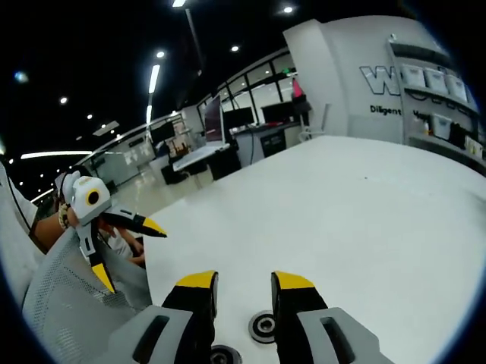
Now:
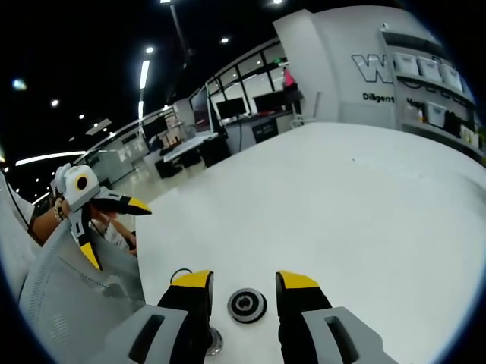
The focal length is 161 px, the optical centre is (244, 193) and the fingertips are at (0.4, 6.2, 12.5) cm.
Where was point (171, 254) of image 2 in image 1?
[180, 264]
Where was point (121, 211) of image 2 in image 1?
[134, 230]
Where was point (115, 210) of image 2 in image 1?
[126, 227]
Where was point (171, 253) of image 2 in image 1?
[180, 264]
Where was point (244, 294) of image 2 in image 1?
[265, 316]
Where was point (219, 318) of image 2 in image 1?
[237, 338]
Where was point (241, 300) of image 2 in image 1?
[262, 322]
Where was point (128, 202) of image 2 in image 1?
[143, 223]
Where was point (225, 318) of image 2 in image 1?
[245, 338]
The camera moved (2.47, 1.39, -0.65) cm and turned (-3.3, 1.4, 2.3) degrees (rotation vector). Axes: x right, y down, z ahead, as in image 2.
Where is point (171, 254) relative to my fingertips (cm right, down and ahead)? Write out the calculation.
Same point in image 1: (180, 264)
Lens distortion: too large to triangulate
Estimated depth ~ 26.6 cm
Right of the camera ~ -14.0 cm
Down from the camera ~ 11.6 cm
From the fingertips = (right, down, depth) - fingertips = (-14.0, 11.6, 26.6) - (0.4, 6.2, 12.5) = (-14.4, 5.4, 14.1) cm
Between the fingers? no
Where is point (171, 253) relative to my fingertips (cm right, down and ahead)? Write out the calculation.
Same point in image 1: (180, 264)
Lens distortion: too large to triangulate
Estimated depth ~ 26.8 cm
Right of the camera ~ -14.0 cm
Down from the camera ~ 11.5 cm
From the fingertips = (right, down, depth) - fingertips = (-14.0, 11.5, 26.8) - (0.4, 6.2, 12.5) = (-14.4, 5.3, 14.3) cm
Between the fingers? no
